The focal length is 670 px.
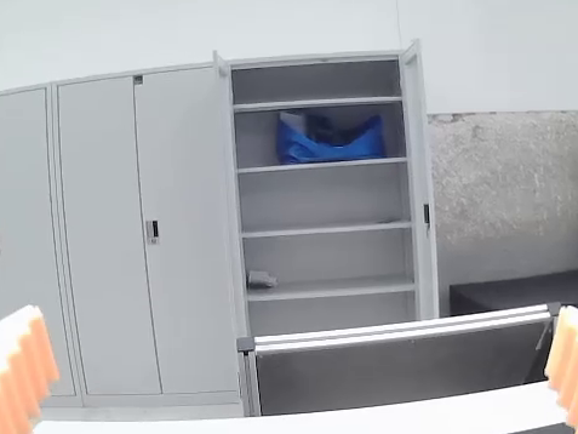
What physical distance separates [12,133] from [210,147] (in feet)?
4.03

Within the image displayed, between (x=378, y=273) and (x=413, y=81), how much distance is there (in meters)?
1.24

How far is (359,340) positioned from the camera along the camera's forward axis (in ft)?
4.96

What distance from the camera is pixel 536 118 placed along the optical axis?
13.699 feet

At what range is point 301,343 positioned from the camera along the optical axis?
59.72 inches

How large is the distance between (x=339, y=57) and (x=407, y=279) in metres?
1.37

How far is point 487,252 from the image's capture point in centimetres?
423.7

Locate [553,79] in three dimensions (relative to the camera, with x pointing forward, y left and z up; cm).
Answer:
(412.0, -177.6, 93.3)

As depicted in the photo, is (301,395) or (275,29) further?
(275,29)

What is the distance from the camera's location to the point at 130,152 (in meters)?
3.65

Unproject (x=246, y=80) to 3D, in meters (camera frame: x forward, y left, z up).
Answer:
(3.887, 0.253, 0.806)

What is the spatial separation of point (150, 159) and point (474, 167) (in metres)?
2.04

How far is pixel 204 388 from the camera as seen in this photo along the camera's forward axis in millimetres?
3712

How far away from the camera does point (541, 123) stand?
164.50 inches

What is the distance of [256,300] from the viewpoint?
12.463ft

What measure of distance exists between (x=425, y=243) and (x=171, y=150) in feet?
4.83

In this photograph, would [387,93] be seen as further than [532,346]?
Yes

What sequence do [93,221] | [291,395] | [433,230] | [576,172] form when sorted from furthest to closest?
[576,172], [93,221], [433,230], [291,395]

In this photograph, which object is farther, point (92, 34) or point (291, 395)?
point (92, 34)

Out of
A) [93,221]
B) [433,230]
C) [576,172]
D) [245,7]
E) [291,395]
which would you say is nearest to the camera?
[291,395]

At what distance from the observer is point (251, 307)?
3919mm

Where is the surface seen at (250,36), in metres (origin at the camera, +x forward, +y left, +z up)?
(3.929, 0.240, 1.091)

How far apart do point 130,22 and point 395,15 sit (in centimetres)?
165.5
